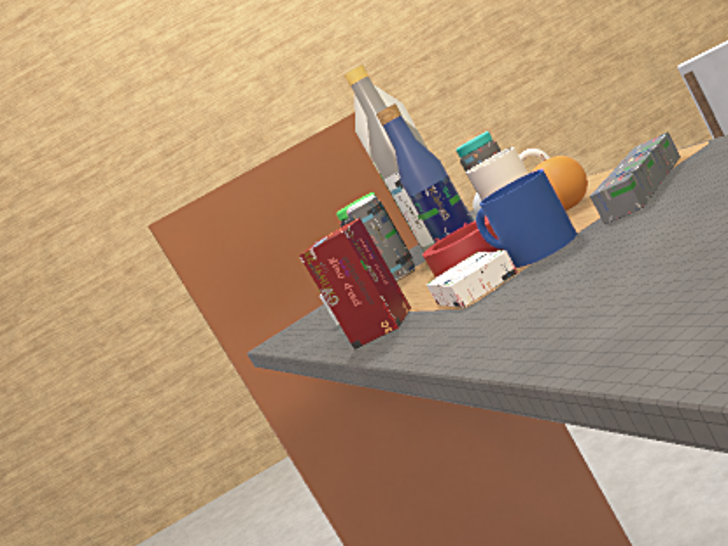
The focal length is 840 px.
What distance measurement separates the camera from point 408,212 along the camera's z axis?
46.17 inches

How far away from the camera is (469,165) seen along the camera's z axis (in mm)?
1293

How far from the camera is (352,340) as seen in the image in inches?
39.04

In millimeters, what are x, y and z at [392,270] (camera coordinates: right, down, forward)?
(45, -4, 1286)

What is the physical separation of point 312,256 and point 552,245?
273mm

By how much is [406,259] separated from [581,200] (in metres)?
0.302

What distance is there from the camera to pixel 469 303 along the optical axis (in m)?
0.895

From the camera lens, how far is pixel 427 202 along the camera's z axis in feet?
3.605

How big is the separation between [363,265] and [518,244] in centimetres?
17.9

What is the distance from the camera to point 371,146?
116.9 cm

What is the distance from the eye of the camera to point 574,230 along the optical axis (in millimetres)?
927

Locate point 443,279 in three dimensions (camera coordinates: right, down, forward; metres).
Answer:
(0.090, 0.007, 0.945)

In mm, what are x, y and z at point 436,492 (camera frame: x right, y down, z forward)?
(147, 444, 1692)

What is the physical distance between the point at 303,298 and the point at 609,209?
83.3 cm

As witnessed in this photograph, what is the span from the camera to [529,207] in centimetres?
89.7

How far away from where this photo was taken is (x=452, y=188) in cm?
110.8
